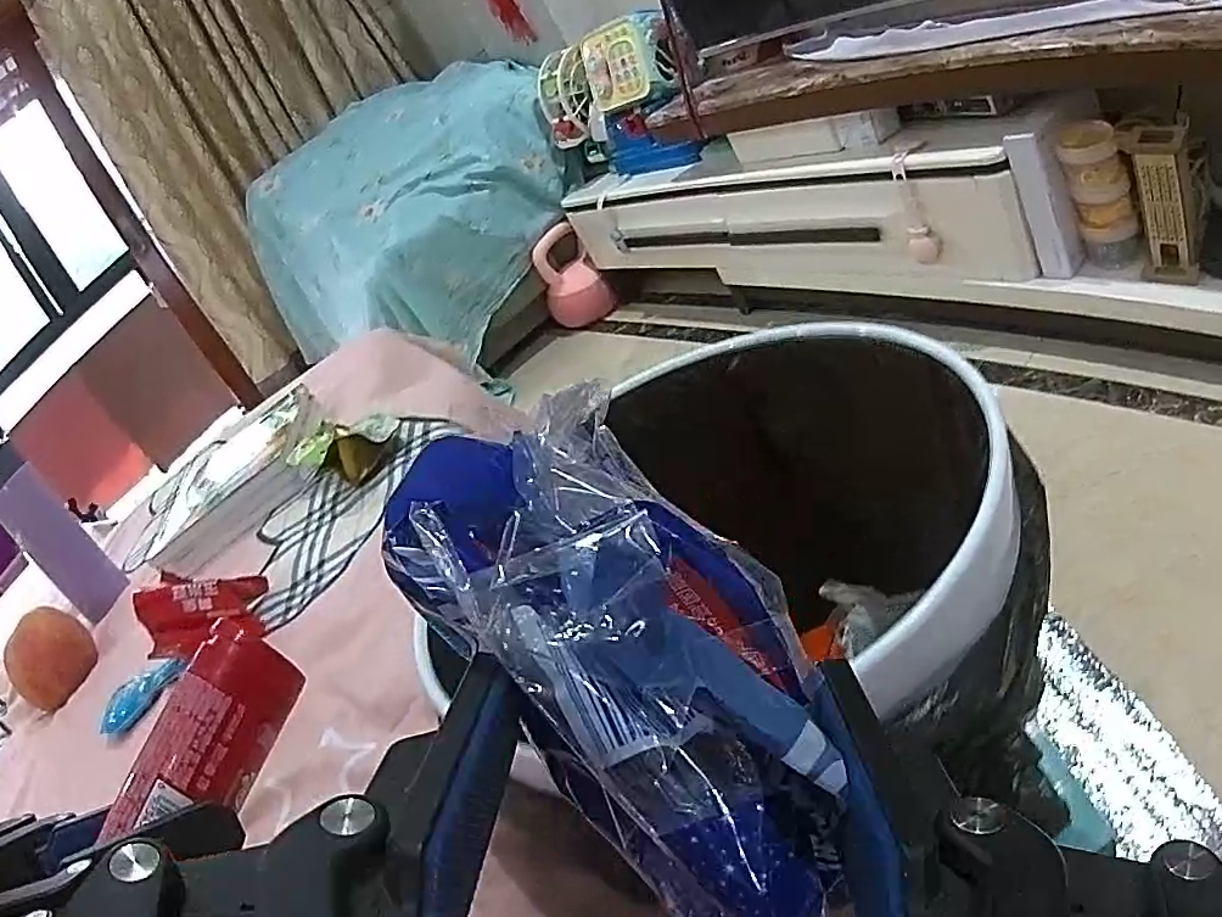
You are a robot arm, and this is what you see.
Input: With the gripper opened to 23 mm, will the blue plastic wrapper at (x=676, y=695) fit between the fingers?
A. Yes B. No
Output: B.
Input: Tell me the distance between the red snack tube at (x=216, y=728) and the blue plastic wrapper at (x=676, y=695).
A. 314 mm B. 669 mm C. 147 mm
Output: C.
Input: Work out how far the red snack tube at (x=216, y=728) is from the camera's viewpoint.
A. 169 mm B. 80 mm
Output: A.
